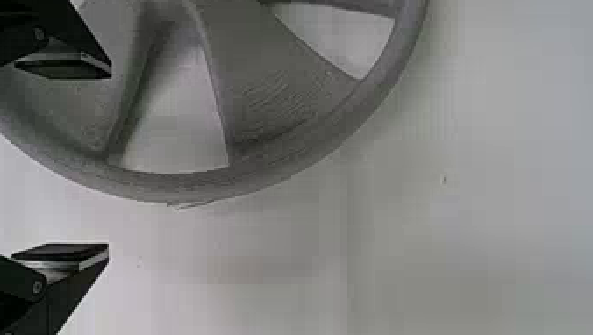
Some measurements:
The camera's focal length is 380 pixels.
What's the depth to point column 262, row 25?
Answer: around 22.1 centimeters
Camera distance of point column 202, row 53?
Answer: around 24.6 centimeters
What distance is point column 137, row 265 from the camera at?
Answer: around 23.7 centimeters
